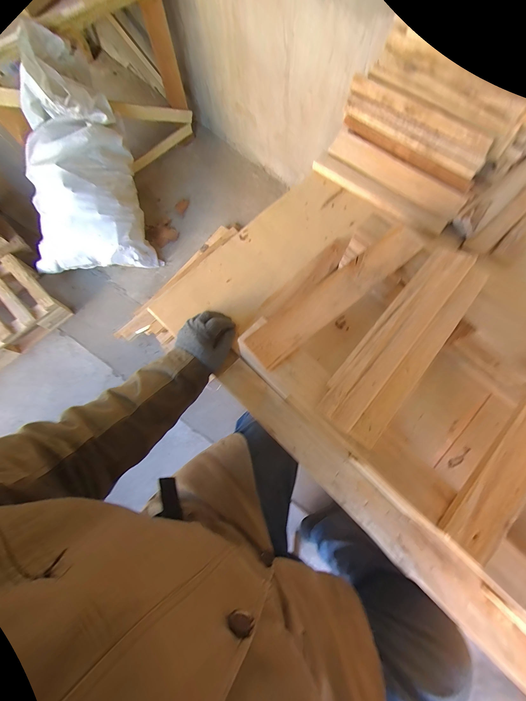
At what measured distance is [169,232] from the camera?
1386 millimetres

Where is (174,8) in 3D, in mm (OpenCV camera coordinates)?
(-393, -1521, 1130)

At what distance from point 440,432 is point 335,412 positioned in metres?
0.276

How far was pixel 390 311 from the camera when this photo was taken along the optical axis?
1.317 ft

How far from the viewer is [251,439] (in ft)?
1.814

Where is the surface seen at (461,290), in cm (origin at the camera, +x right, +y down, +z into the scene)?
(31.8, -9.7, 40.8)

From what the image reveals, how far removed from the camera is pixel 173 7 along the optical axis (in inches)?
44.34

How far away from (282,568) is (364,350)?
0.347 meters

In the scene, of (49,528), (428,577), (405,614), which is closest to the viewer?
(49,528)

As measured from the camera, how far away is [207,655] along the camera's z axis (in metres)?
0.175

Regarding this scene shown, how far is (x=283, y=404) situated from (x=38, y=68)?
161.3cm

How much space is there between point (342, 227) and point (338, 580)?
2.386 ft

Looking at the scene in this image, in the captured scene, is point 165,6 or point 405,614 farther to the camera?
point 165,6

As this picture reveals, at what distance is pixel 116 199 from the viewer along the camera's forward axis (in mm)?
1136

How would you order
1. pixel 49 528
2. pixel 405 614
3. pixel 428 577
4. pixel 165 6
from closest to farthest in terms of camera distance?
pixel 49 528 → pixel 428 577 → pixel 405 614 → pixel 165 6

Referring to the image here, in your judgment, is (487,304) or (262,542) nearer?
(262,542)

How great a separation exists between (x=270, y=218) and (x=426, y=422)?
0.557 metres

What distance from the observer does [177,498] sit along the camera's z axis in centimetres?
45.9

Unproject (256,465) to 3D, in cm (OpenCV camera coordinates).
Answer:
(-1.4, 23.4, 51.8)

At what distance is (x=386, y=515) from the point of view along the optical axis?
1.398ft

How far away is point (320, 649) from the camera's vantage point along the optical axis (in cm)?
35.1

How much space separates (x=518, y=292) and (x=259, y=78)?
132.3 cm

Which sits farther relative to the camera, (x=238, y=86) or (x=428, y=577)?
(x=238, y=86)
